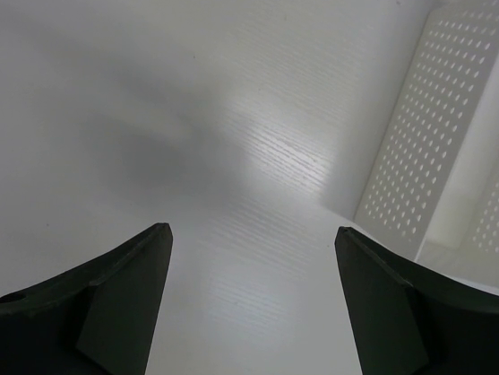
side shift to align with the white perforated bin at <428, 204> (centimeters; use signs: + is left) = -11.8
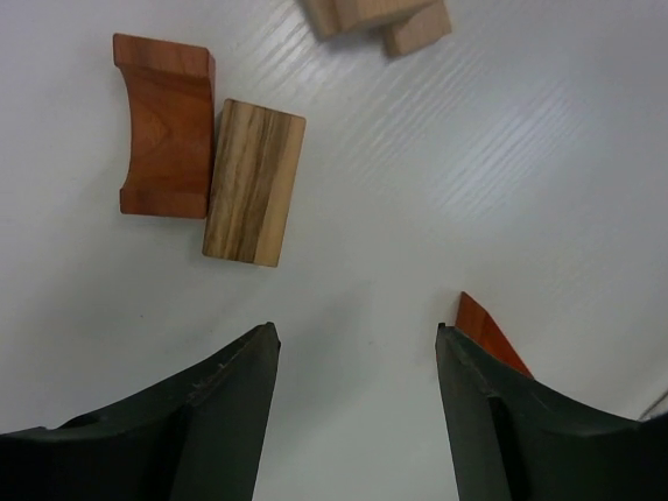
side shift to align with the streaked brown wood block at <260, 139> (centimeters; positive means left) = +3.5
